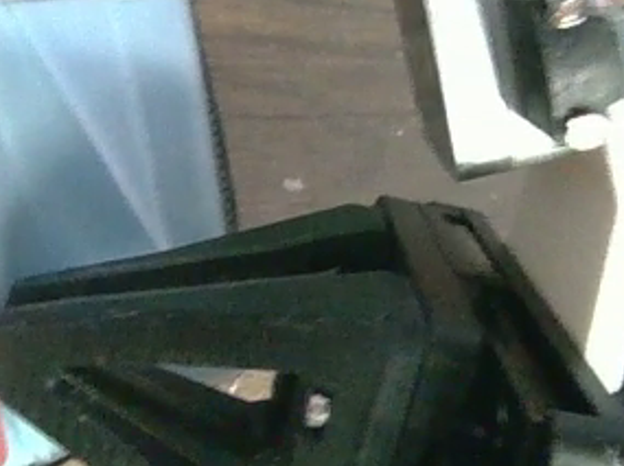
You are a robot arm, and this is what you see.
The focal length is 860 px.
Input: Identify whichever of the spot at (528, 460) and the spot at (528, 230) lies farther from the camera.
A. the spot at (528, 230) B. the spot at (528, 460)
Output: A
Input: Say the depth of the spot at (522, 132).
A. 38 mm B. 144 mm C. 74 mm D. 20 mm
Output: B
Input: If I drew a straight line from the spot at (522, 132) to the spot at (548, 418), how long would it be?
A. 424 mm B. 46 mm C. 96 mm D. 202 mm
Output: B
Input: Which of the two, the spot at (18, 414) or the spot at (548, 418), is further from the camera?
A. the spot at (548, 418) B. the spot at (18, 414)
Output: B
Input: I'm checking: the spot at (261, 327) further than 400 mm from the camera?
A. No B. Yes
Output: A
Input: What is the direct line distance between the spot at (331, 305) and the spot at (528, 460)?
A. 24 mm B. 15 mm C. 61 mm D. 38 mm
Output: D
